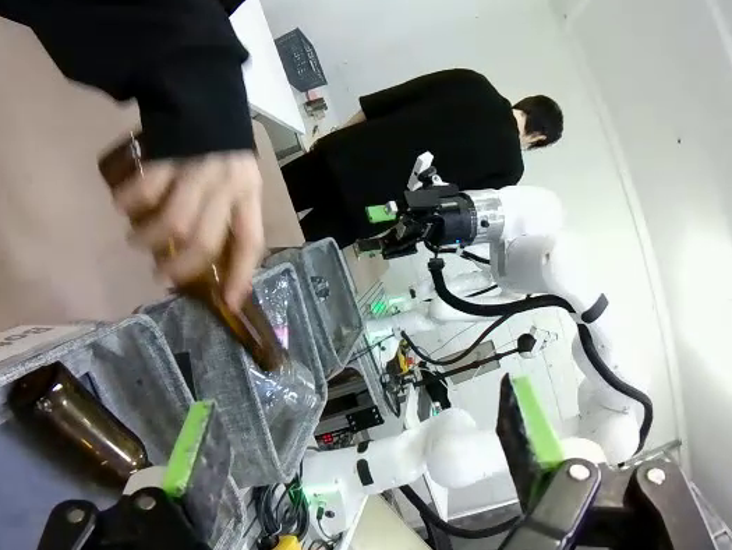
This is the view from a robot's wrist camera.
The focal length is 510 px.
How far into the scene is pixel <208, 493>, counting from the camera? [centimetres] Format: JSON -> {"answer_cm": 11.0}
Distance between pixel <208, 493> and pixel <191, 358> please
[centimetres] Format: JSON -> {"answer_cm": 38.5}
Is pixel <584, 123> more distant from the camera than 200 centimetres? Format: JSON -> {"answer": true}
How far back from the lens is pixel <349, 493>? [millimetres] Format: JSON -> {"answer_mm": 1008}
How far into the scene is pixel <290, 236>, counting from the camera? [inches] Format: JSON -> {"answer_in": 43.6}
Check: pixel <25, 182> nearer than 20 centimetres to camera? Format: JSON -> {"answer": false}
